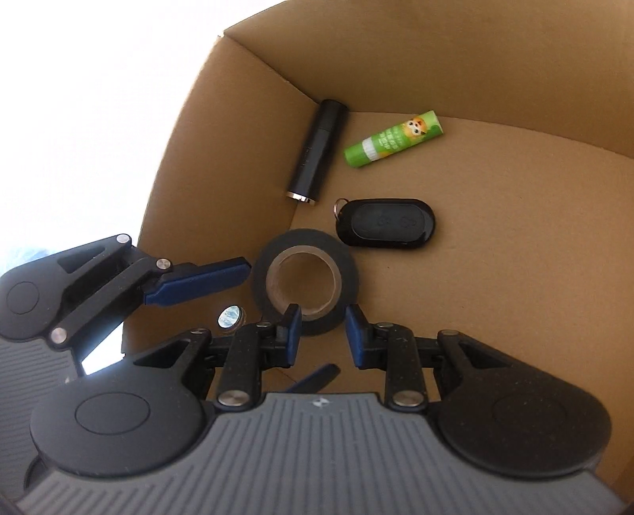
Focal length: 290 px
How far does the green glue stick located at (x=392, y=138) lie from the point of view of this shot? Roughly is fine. Looks like 18 centimetres.
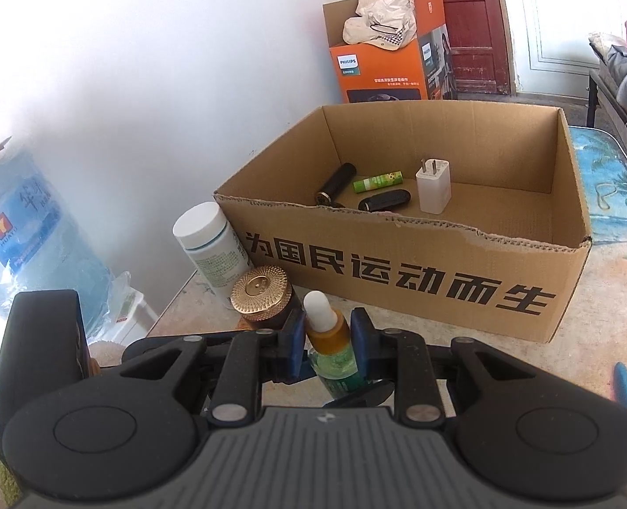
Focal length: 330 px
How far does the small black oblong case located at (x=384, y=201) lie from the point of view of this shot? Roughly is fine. Looks like 39 centimetres.
